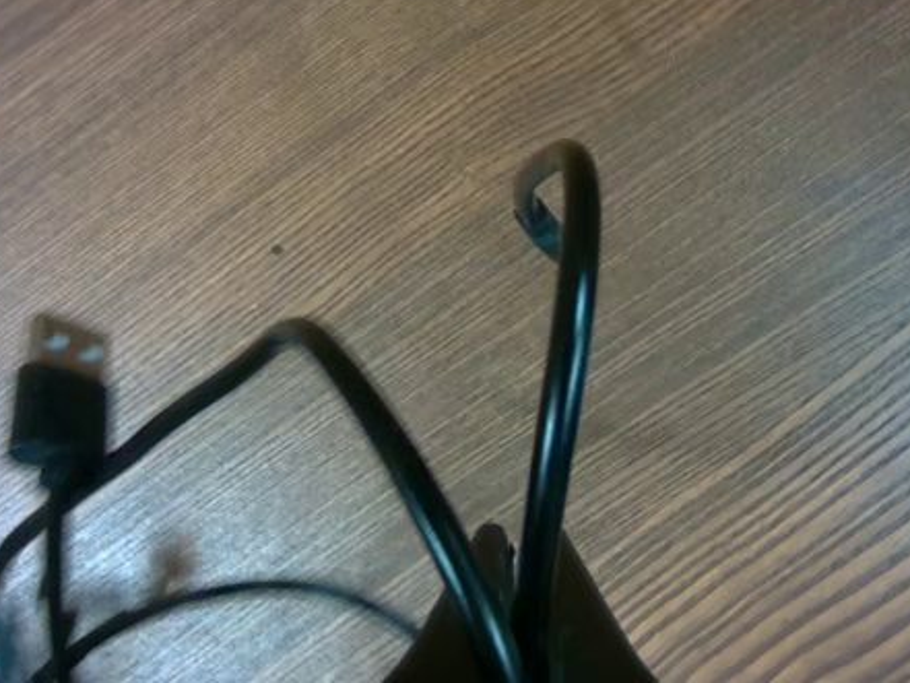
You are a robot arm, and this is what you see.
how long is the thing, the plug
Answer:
5.7cm
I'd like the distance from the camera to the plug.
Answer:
22.9cm
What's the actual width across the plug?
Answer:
3.2cm
